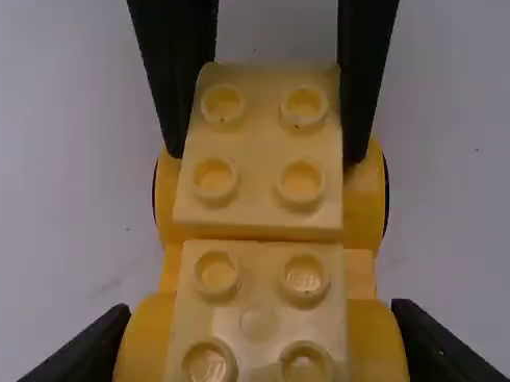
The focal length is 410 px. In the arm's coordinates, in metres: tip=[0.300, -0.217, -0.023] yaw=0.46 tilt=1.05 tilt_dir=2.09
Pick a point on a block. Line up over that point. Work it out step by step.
Block: at (257, 355)
Going straight down, the gripper lands at: (262, 325)
Error right in the image: about 0.001 m
Error up in the image: about -0.011 m
Image right, in the arm's axes = (cos(yaw), sin(yaw)) = (cos(0.46), sin(0.46)) = (0.896, 0.444)
Image up, in the arm's axes = (-sin(yaw), cos(yaw)) = (-0.444, 0.896)
Move = error right * image right + error up * image up = 0.001 * (0.896, 0.444) + (-0.011) * (-0.444, 0.896) = (0.006, -0.009) m
New position = tip + move = (0.300, -0.217) + (0.006, -0.009) = (0.306, -0.226) m
Length of the move = sqrt(0.006^2 + (-0.009)^2) = 0.011 m
Lined up before the move (within 0.02 m)? 0.011 < 0.02, so yes
